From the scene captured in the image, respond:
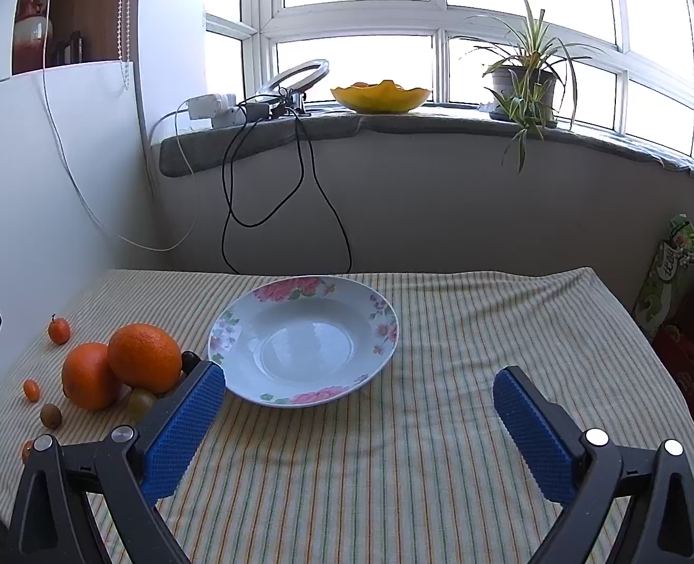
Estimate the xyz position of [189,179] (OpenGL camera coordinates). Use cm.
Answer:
(-31.7, 20.3, -57.4)

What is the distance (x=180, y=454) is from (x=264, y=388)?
18.5cm

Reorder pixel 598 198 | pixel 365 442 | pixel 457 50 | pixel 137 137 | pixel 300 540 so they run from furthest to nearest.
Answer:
pixel 457 50, pixel 137 137, pixel 598 198, pixel 365 442, pixel 300 540

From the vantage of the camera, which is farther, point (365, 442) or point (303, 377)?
point (303, 377)

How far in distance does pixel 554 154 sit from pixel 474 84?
809 mm

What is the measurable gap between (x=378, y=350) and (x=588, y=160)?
548mm

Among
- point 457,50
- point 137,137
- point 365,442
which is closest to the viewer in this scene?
point 365,442

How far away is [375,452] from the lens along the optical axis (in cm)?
21.4

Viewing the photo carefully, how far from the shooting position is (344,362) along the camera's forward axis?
0.287 metres

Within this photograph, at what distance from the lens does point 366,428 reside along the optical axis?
0.235 metres

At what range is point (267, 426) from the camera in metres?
0.239

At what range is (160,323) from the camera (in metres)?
0.356

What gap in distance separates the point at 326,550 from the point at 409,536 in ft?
0.173

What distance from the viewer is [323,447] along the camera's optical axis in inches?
8.66

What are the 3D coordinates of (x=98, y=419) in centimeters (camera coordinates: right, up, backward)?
(-24.1, -13.4, -22.5)

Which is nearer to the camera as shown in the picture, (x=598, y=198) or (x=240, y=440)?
(x=240, y=440)

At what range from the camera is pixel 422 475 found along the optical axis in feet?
0.636

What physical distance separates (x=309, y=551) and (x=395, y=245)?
20.76 inches

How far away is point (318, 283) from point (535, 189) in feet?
1.444

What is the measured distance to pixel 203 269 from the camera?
680 millimetres

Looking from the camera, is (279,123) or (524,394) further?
(279,123)

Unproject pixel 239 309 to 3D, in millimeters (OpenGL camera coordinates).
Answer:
(-113, -29, -330)

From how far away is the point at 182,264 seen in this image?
682 millimetres
